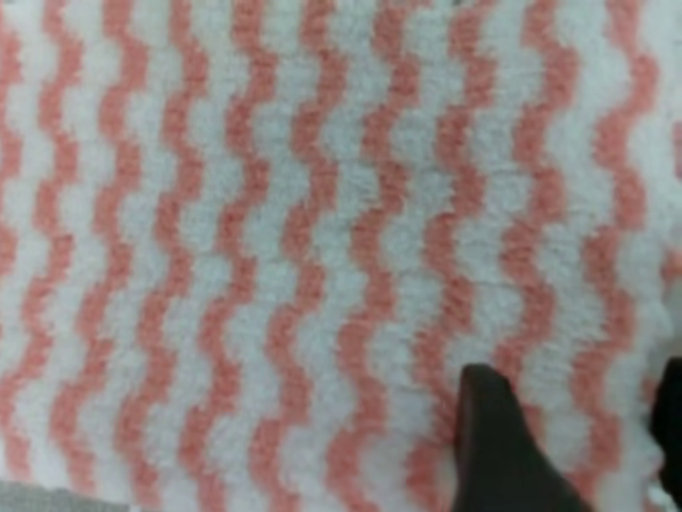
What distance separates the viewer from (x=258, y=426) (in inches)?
5.57

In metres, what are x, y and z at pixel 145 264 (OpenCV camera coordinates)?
(-0.044, -0.003, 0.154)

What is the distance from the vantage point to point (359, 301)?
5.48 inches

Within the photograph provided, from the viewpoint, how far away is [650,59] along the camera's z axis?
4.86 inches

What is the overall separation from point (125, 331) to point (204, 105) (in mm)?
55

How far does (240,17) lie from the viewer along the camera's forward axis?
14.2 centimetres

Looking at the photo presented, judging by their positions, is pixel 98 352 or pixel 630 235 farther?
pixel 98 352

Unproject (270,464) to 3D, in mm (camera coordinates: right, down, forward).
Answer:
(-13, 42, 144)

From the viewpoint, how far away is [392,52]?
0.135 meters

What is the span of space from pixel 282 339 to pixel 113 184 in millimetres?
53

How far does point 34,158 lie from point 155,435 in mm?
70

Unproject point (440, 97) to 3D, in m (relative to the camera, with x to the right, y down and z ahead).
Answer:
(0.023, -0.036, 0.133)

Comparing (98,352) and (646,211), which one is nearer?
(646,211)

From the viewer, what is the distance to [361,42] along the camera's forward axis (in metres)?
0.136

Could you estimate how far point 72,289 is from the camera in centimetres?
15.3

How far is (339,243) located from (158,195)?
0.141 feet

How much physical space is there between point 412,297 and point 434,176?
2.6 centimetres

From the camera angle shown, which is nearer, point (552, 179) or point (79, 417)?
point (552, 179)

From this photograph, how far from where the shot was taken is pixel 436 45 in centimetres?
13.3

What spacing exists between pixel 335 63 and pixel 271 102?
0.016 metres

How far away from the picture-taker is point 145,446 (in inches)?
5.89
